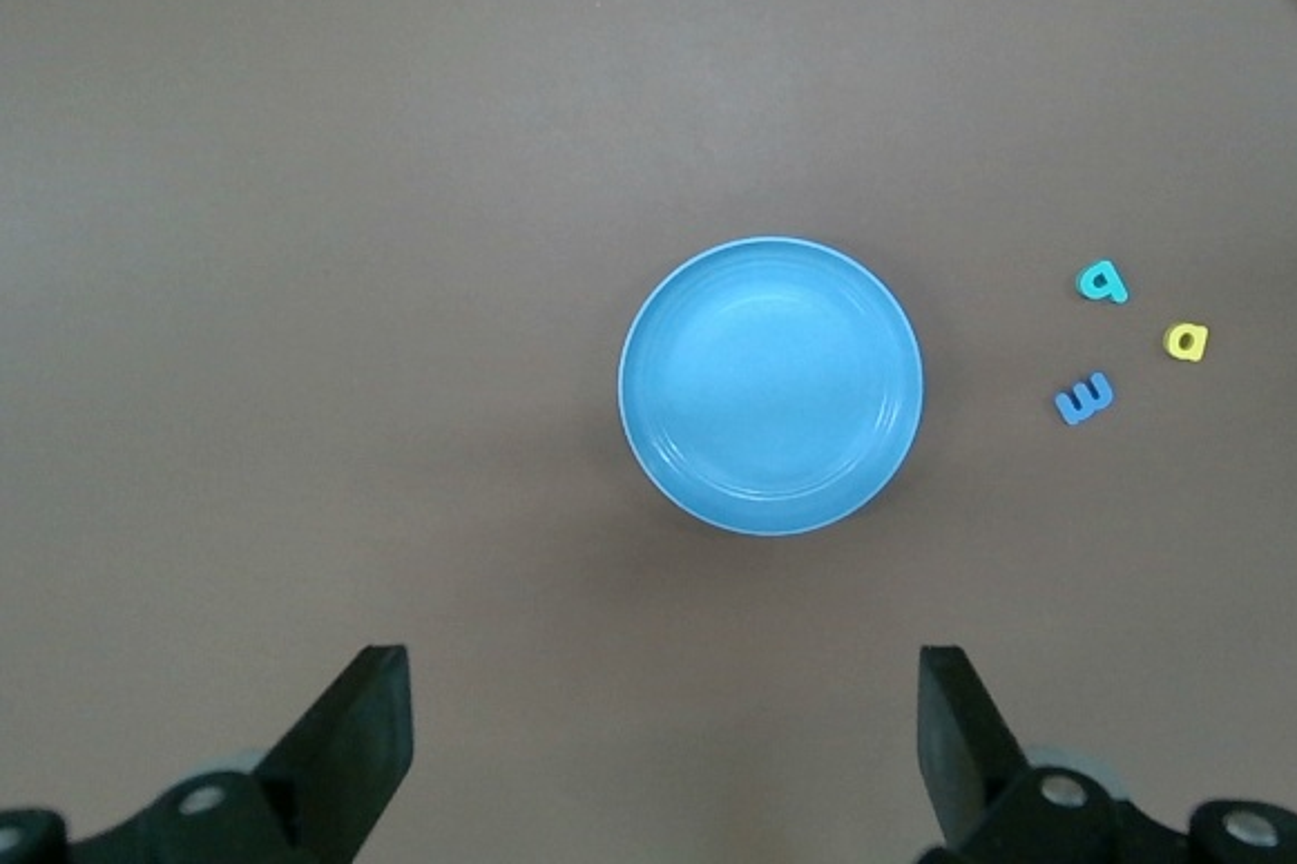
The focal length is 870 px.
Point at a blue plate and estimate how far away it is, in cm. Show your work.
Pixel: (771, 367)
Opposite edges: (619, 386), (920, 386)
Span in the image = 920 - 619 = 301 px
Real span ≈ 19.5 cm
Distance = focal length · real span / span in the image = 870 · 19.5 / 301 = 56.4 cm
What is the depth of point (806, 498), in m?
0.581
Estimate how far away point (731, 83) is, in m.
0.559
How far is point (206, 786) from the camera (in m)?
0.104
